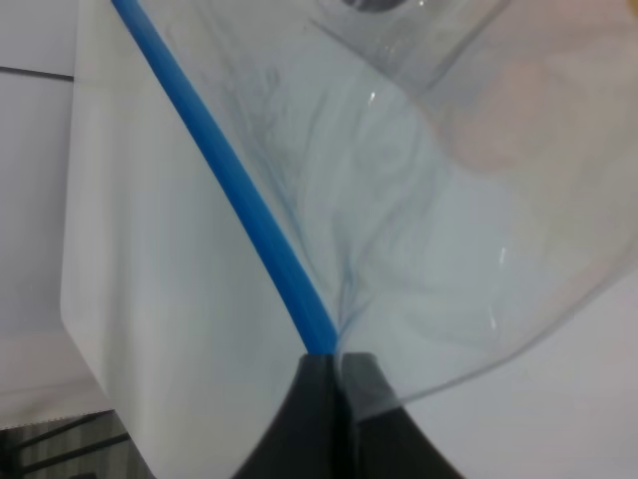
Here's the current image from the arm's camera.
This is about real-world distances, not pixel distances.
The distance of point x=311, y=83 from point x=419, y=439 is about 13.4 in.
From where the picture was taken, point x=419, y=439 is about 3.4 in away.
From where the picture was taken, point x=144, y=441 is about 25.2 in away.
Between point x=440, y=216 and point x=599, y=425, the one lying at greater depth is point x=440, y=216.
